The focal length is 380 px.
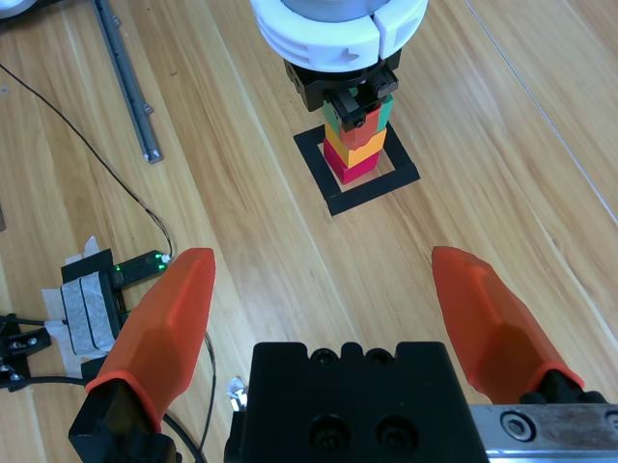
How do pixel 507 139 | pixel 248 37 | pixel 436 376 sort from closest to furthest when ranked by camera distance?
pixel 436 376
pixel 507 139
pixel 248 37

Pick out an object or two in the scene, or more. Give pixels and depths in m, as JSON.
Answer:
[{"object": "metal rail", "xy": [126, 82], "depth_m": 0.432}, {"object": "taped electronic box", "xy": [92, 294], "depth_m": 0.369}]

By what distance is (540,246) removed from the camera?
374 millimetres

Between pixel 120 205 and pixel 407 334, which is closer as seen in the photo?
pixel 407 334

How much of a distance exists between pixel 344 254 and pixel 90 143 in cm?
31.6

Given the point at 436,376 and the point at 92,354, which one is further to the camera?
the point at 92,354

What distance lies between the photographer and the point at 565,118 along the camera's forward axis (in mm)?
404

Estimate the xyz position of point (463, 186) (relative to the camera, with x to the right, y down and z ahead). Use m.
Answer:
(0.161, -0.055, 0.393)

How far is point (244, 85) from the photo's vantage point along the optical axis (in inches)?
17.18

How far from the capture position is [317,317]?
37.1 centimetres

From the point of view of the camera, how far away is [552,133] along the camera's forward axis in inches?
15.78

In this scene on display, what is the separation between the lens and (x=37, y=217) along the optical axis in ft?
1.355

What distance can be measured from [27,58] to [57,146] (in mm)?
133

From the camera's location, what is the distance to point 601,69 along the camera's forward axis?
41.4cm

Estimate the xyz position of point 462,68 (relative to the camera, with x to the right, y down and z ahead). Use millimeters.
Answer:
(174, -195, 426)

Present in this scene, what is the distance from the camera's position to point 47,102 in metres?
0.446

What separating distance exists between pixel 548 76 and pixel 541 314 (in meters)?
0.264

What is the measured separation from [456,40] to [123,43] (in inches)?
15.74
